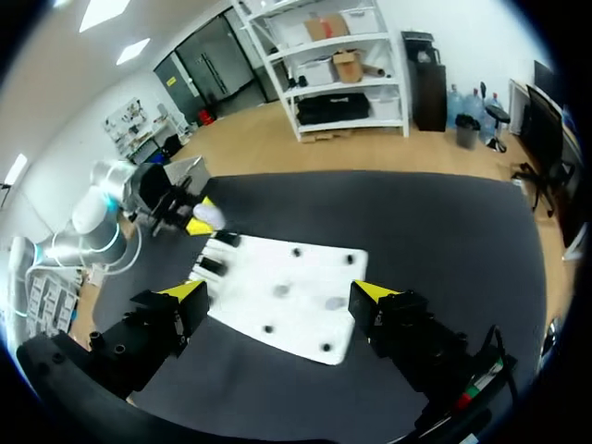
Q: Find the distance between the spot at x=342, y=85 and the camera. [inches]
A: 52.8
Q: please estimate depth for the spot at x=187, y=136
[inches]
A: 158.6
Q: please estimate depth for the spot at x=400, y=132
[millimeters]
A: 1555
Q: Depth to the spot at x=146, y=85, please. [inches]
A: 111.3
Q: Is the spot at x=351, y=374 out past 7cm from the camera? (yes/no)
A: Yes
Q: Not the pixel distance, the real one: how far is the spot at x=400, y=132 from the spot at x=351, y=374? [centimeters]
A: 200.8
